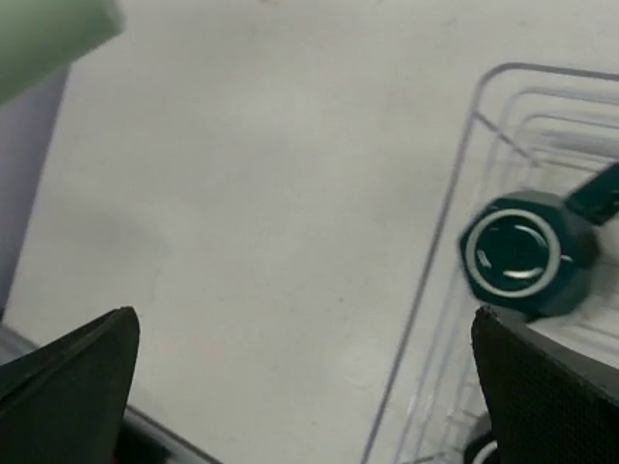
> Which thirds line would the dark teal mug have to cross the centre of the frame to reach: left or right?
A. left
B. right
A.
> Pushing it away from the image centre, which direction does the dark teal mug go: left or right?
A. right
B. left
A.
